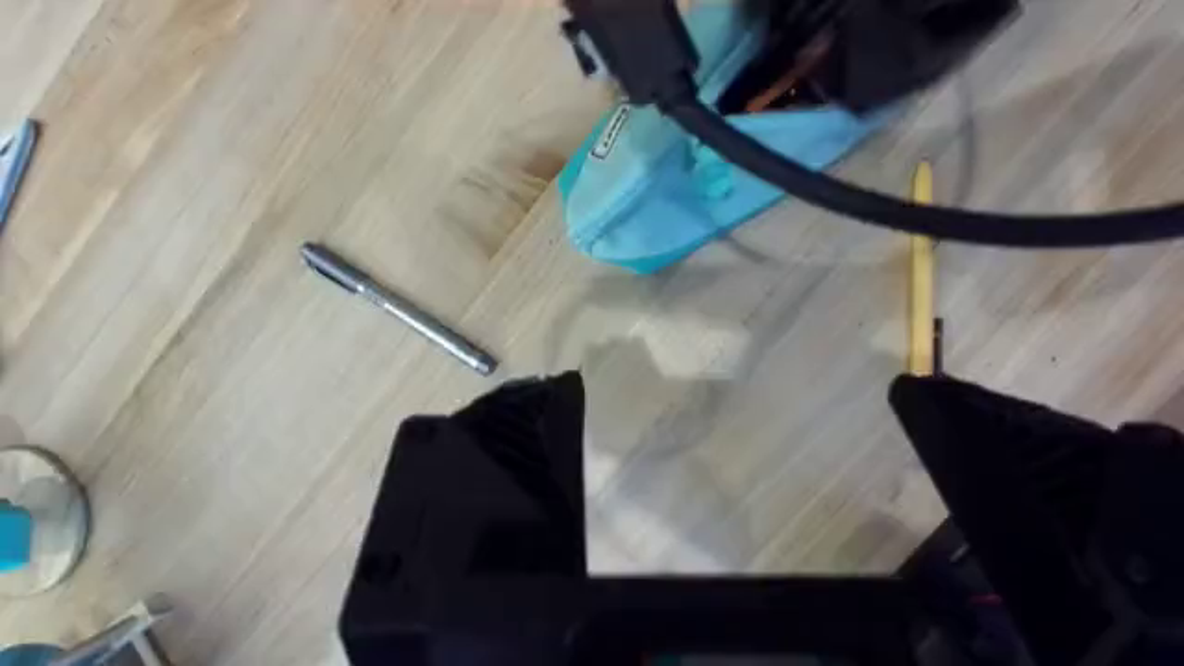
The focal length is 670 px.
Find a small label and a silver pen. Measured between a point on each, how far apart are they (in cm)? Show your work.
Small label: pixel (605, 141), depth ~ 34.2 cm
Silver pen: pixel (322, 259), depth ~ 41.6 cm
Gap in the image plane ~ 18.0 cm
Depth gap = 41.6 - 34.2 = 7.4 cm
Distance = sqrt(gap in the image plane**2 + depth gap**2) = sqrt(18.0**2 + 7.4**2) = 19.5 cm
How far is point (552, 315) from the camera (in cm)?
39.9
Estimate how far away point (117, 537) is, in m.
0.456
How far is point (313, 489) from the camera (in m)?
0.429
